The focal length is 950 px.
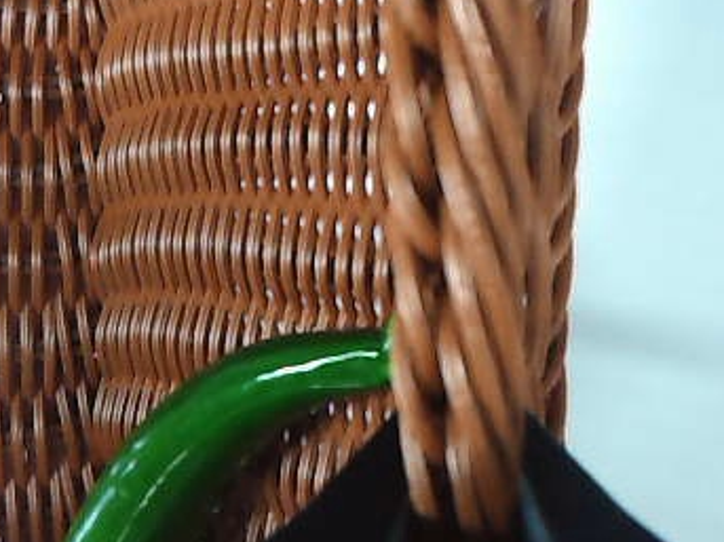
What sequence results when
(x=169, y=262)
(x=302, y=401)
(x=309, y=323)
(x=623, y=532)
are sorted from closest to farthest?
(x=623, y=532), (x=302, y=401), (x=309, y=323), (x=169, y=262)

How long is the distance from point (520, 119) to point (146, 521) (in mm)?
113

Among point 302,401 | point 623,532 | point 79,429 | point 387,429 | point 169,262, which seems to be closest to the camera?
point 623,532

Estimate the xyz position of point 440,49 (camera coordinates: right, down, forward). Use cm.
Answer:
(0.8, -2.4, 10.2)

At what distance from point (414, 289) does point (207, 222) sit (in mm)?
123

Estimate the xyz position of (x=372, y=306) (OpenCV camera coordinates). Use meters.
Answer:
(0.002, 0.007, 0.188)

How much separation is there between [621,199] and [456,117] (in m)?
0.261

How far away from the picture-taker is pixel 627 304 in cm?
33.2

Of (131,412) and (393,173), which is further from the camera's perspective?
(131,412)

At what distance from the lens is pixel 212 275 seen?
0.219 m

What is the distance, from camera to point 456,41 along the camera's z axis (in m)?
0.100

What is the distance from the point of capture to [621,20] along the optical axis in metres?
0.371

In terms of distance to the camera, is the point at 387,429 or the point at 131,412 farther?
the point at 131,412

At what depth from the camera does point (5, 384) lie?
0.245m

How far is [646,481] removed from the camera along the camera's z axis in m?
0.310

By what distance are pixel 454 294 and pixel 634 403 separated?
23.8 centimetres

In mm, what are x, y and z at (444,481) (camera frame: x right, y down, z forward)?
(9, 23, 106)

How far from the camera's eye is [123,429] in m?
0.243

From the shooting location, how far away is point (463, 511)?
0.105 meters

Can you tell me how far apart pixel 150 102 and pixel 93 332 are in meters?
0.062

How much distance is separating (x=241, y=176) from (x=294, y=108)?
21mm

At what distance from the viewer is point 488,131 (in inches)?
3.95
